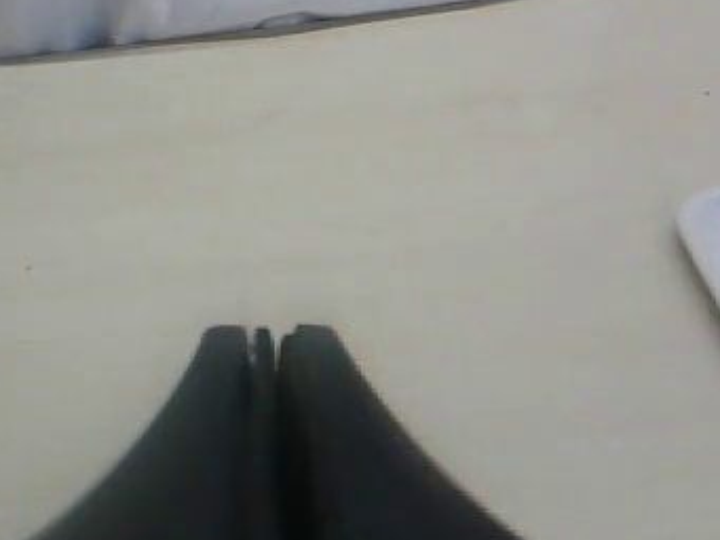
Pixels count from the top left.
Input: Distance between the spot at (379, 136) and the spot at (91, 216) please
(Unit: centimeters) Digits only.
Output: 15.6
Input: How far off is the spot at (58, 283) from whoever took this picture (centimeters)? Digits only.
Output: 46.9
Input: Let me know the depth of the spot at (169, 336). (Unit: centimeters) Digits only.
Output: 43.3
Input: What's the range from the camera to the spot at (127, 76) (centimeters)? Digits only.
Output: 62.9
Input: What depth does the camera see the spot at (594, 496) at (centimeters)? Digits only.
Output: 35.3
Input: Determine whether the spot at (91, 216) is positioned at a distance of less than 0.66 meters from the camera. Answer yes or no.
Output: yes
